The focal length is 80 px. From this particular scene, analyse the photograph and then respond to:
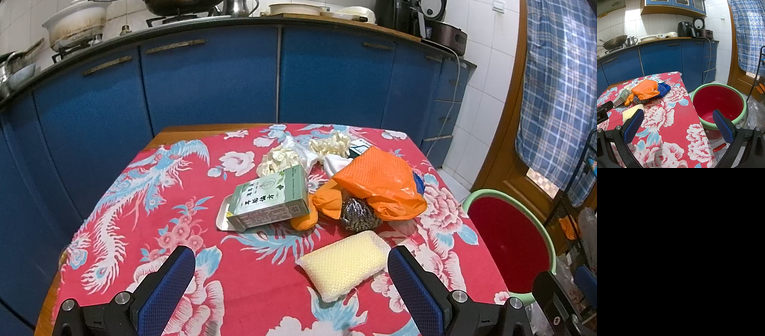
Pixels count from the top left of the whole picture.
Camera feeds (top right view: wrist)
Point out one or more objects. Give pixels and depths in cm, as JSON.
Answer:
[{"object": "whole red basin", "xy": [717, 99], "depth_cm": 43.6}, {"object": "table", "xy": [666, 125], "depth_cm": 20.4}]

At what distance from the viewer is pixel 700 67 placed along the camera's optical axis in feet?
3.858

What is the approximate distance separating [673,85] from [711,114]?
0.334 meters

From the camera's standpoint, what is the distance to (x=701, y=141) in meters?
0.154

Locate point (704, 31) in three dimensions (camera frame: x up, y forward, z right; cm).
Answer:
(81.2, 102.2, 36.8)

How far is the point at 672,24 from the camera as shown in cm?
114.0

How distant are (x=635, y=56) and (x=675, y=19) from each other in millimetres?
1090

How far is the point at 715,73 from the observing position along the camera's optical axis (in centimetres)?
149.5

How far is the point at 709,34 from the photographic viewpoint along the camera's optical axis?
1.049 m

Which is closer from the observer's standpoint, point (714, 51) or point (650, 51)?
point (650, 51)

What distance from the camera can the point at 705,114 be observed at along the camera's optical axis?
0.502m

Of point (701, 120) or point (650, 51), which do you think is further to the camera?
point (650, 51)

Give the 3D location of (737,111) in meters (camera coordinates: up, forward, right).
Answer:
(-0.127, 0.301, 0.270)

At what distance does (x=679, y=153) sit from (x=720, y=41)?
1.525 metres

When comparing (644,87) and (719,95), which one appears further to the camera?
(719,95)

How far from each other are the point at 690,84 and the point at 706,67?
392 mm

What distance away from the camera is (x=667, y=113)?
24.5 cm

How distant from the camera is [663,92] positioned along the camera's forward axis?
319 mm
